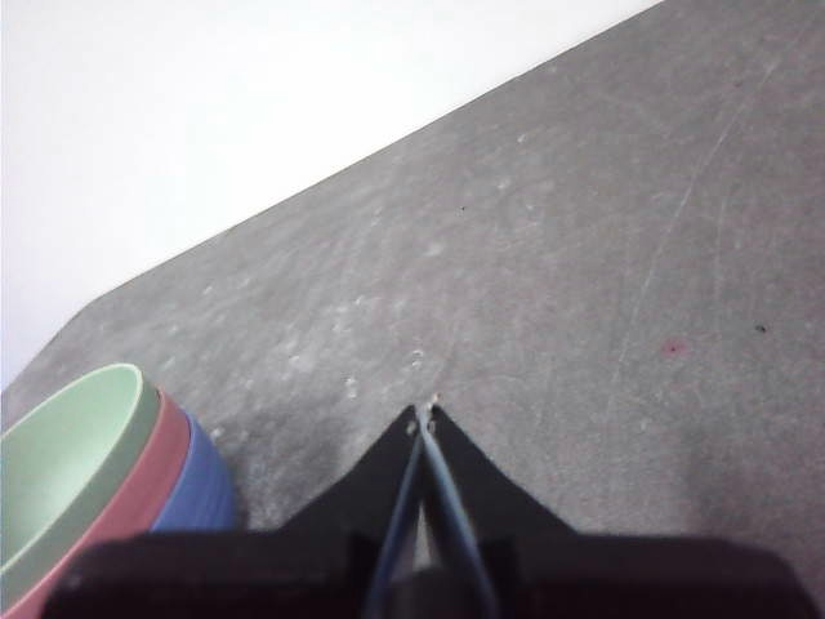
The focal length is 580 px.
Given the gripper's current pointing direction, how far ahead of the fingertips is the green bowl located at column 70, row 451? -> About 18.4 cm.
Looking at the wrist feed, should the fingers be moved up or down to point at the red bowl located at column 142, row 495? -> Down.
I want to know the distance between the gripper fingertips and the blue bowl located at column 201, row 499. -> About 19.3 cm.
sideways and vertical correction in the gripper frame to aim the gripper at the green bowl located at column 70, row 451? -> Left by 20.7 cm / down by 13.0 cm.
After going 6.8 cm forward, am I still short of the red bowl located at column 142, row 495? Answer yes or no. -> Yes.
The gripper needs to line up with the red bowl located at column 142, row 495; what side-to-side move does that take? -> Left by 11.8 cm.
